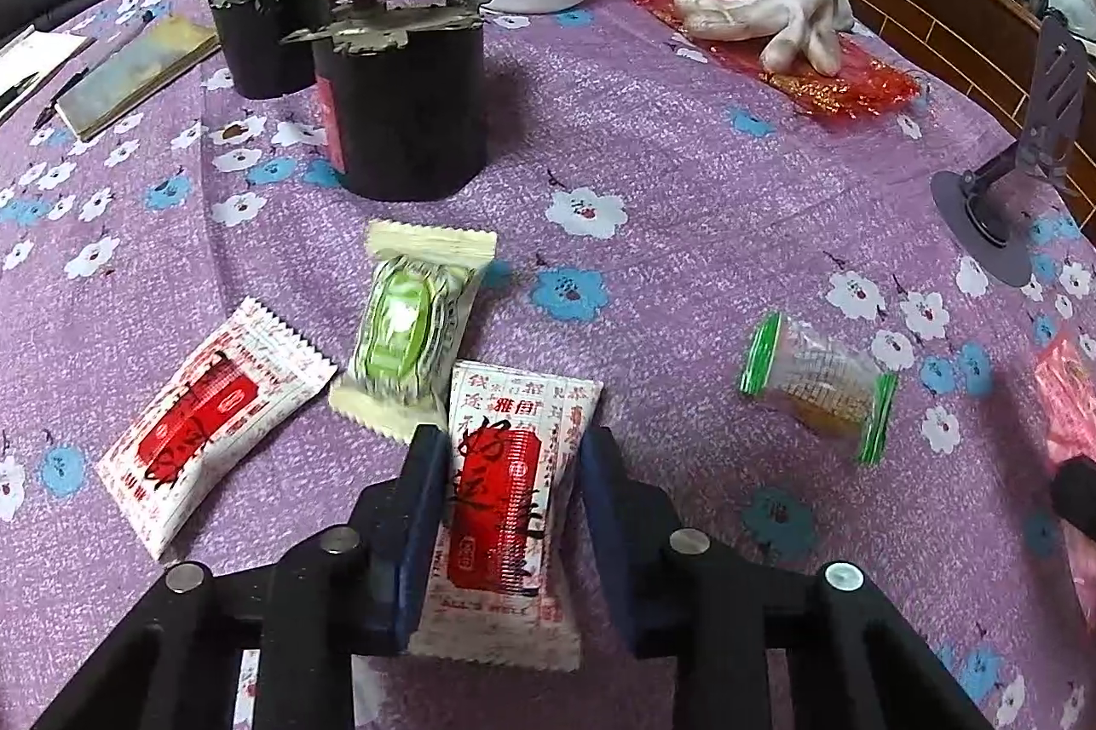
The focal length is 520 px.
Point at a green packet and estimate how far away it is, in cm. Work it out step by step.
Location: (425, 275)
Edge pixels: (386, 434), (434, 227)
Apparent span = sqrt((434 - 386)**2 + (434 - 227)**2) = 212 px
True span ~ 5.7 cm
Depth = focal length * true span / apparent span = 520 * 5.7 / 212 = 14.0 cm
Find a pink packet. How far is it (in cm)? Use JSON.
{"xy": [255, 371], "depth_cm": 12.9}
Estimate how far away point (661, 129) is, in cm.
19.2
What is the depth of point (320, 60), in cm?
14.0
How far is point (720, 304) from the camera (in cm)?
15.6
